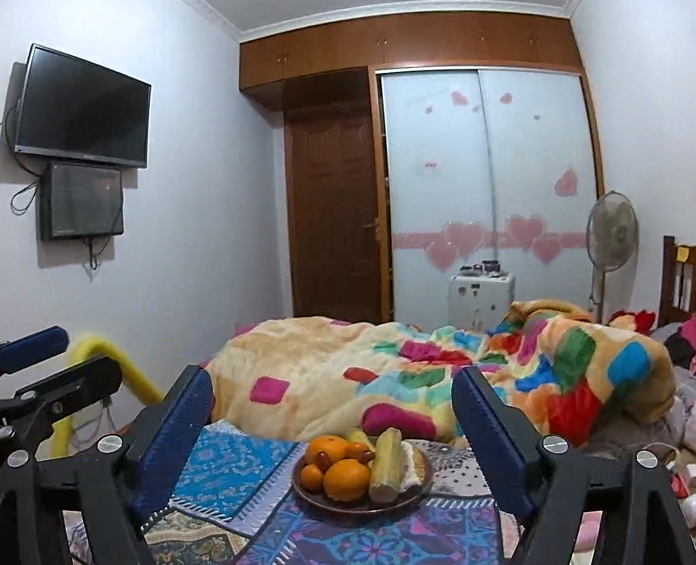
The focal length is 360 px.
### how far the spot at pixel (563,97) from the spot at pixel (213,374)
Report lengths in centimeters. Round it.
255 cm.

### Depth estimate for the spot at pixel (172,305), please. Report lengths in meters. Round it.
1.75 m.

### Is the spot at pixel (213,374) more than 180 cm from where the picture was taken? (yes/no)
No.

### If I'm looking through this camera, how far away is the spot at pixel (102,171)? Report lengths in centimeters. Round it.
115 cm.

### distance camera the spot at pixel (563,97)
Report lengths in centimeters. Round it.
184 cm.

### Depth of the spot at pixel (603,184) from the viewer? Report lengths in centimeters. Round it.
186 cm.

